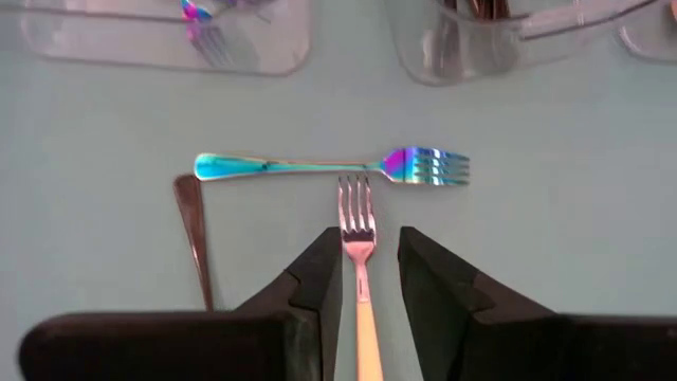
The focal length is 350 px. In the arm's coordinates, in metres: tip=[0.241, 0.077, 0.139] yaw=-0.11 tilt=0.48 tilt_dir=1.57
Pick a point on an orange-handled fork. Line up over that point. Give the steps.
Orange-handled fork: at (359, 229)
Spot straight below the gripper: (360, 238)
Error right in the picture ≈ -0.001 m
Error up in the picture ≈ 0.007 m
Picture right, in the arm's axes = (cos(yaw), sin(yaw)) = (cos(-0.11), sin(-0.11)) = (0.994, -0.110)
Picture up, in the arm's axes = (-sin(yaw), cos(yaw)) = (0.110, 0.994)
Move = error right · picture right + error up · picture up = -0.001 · (0.994, -0.110) + 0.007 · (0.110, 0.994) = (0.000, 0.007) m
Target = tip + move = (0.241, 0.077) + (0.000, 0.007) = (0.241, 0.084) m
Distance to move = √(0.000² + 0.007²) = 0.007 m
Lined up to begin with (within 0.02 m)? 0.007 < 0.02, so yes
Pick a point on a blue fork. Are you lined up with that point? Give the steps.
Blue fork: at (328, 165)
Spot straight below the gripper: (360, 238)
Error right in the picture ≈ -0.024 m
Error up in the picture ≈ 0.054 m
Picture right, in the arm's axes = (cos(yaw), sin(yaw)) = (cos(-0.11), sin(-0.11)) = (0.994, -0.110)
Picture up, in the arm's axes = (-sin(yaw), cos(yaw)) = (0.110, 0.994)
Move = error right · picture right + error up · picture up = -0.024 · (0.994, -0.110) + 0.054 · (0.110, 0.994) = (-0.018, 0.056) m
Target = tip + move = (0.241, 0.077) + (-0.018, 0.056) = (0.223, 0.133) m
Distance to move = √((-0.018)² + 0.056²) = 0.059 m
Lined up (within 0.02 m)? 0.059 ≥ 0.02, so no
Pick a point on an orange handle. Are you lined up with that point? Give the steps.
Orange handle: at (367, 344)
Spot straight below the gripper: (360, 238)
Error right in the picture ≈ 0.005 m
Error up in the picture ≈ -0.074 m
Picture right, in the arm's axes = (cos(yaw), sin(yaw)) = (cos(-0.11), sin(-0.11)) = (0.994, -0.110)
Picture up, in the arm's axes = (-sin(yaw), cos(yaw)) = (0.110, 0.994)
Move = error right · picture right + error up · picture up = 0.005 · (0.994, -0.110) + (-0.074) · (0.110, 0.994) = (-0.003, -0.074) m
Target = tip + move = (0.241, 0.077) + (-0.003, -0.074) = (0.238, 0.003) m
Distance to move = √((-0.003)² + (-0.074)²) = 0.074 m
Lined up (within 0.02 m)? 0.074 ≥ 0.02, so no
